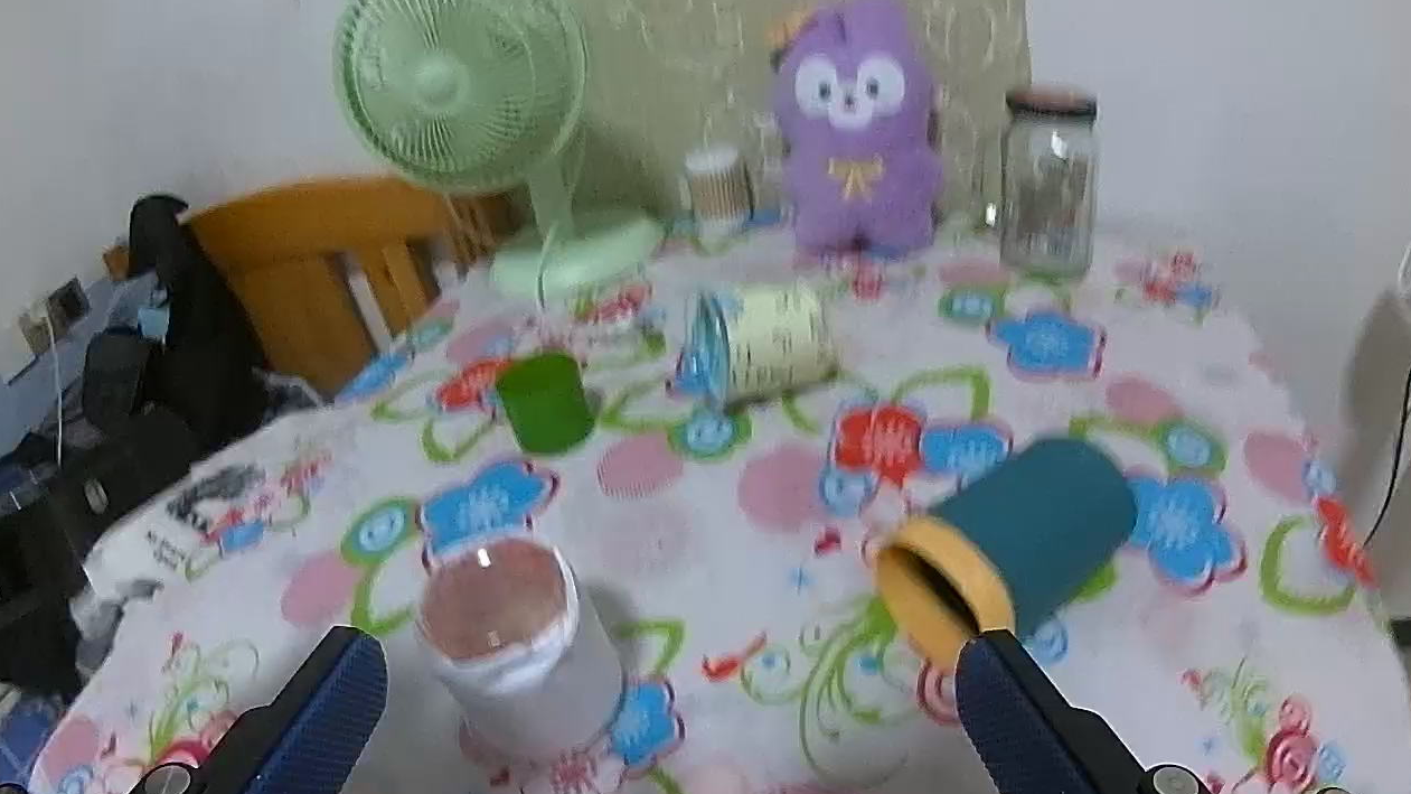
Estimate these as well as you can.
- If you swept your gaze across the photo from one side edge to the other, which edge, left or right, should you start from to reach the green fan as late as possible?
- right
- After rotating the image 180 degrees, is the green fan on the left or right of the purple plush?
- right
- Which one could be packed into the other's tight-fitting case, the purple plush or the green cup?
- the green cup
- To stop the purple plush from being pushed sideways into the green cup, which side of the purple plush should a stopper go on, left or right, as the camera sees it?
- left
